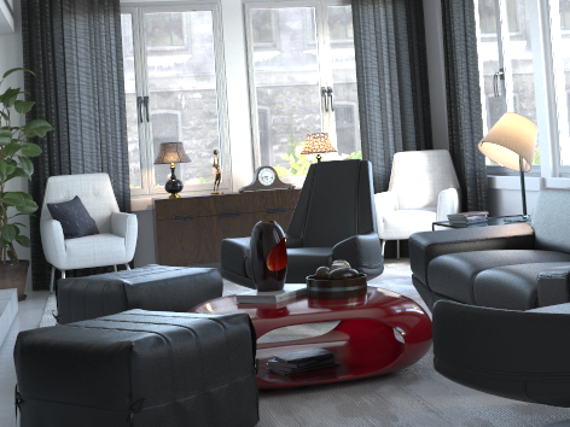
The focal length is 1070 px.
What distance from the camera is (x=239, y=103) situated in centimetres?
819

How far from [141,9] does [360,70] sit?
5.68 ft

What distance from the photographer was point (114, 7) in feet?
25.8

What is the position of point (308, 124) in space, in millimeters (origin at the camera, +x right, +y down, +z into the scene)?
(183, -692, 8313)

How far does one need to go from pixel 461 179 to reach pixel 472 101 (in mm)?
696

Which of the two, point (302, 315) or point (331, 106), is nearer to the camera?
point (302, 315)

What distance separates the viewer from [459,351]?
2931mm

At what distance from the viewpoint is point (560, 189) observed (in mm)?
5089

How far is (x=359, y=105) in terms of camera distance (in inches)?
324

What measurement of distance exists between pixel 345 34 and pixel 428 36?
2.20ft

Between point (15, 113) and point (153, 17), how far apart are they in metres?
1.25

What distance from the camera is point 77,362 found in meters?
3.27

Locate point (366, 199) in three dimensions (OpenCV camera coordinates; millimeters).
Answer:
(452, -78, 5939)

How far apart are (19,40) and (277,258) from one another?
4.20m

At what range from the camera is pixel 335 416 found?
11.8 ft

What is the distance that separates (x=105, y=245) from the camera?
7.27 metres

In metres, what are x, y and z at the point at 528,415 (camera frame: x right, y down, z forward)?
(0.77, 0.63, 3.42)

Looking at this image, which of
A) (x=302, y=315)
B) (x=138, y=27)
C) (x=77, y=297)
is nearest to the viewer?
(x=302, y=315)

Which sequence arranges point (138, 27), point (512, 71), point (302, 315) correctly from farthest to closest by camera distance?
point (138, 27), point (512, 71), point (302, 315)

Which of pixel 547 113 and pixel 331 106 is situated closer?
pixel 547 113

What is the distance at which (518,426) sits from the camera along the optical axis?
3.31 meters

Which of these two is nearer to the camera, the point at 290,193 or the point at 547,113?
the point at 547,113

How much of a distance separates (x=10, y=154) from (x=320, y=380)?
3.80m
